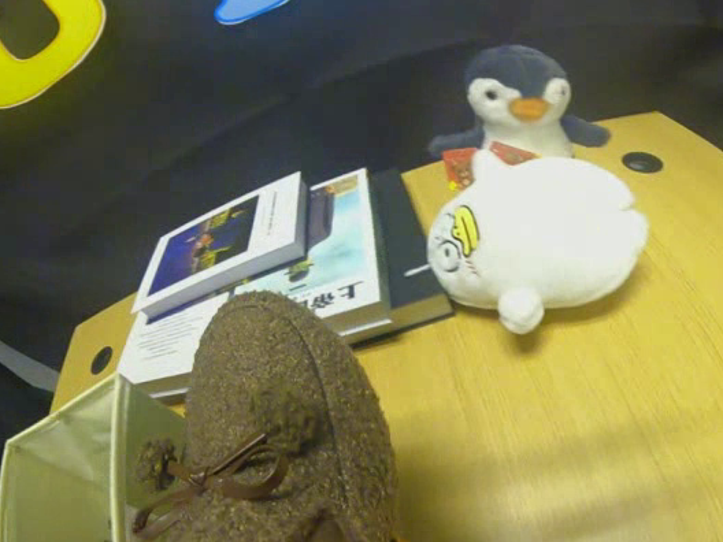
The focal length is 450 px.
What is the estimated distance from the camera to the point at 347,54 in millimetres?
607

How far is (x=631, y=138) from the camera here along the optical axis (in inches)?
22.78

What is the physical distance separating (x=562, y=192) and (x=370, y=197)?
246mm

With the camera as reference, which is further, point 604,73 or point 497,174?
point 604,73

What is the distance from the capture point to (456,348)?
0.408 metres

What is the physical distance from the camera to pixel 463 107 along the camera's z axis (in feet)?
2.200

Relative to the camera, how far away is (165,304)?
1.698 feet

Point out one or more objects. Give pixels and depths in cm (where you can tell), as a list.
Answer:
- table (655,450): 25.6 cm
- storage box (60,534): 29.0 cm
- white plush toy (538,241): 34.1 cm
- penguin toy (518,100): 37.9 cm
- brown fuzzy shoe (280,438)

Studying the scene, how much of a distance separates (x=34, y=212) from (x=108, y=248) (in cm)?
18.2

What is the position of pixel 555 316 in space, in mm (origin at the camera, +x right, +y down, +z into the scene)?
(180, 42, 391)

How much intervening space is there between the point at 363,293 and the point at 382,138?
16.30 inches

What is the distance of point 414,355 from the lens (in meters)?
0.422

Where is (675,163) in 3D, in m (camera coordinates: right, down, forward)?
(0.421, -0.203, 0.500)

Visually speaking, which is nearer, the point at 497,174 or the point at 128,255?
the point at 497,174

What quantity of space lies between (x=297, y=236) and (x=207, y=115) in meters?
0.351

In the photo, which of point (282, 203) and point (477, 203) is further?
point (282, 203)

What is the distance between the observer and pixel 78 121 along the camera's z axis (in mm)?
606

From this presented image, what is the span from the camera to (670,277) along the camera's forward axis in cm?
37.1
